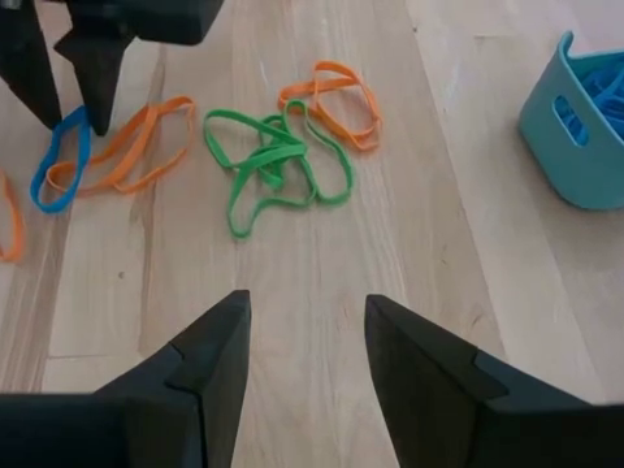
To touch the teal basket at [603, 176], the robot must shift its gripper 17 centimeters to the right, 1 centimeter up and 13 centimeters forward.
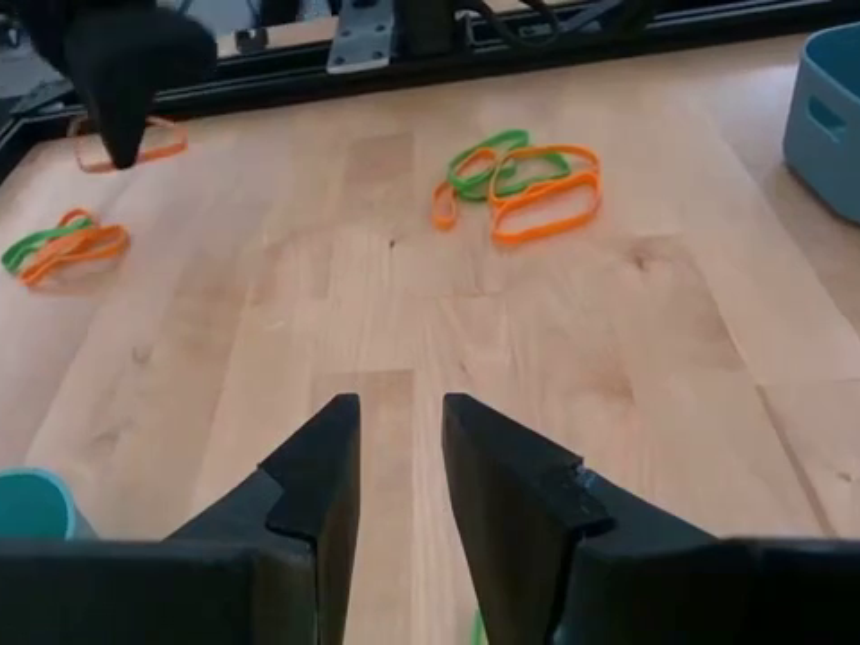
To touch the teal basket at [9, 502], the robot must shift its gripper 13 centimeters to the left, 7 centimeters down and 7 centimeters forward.
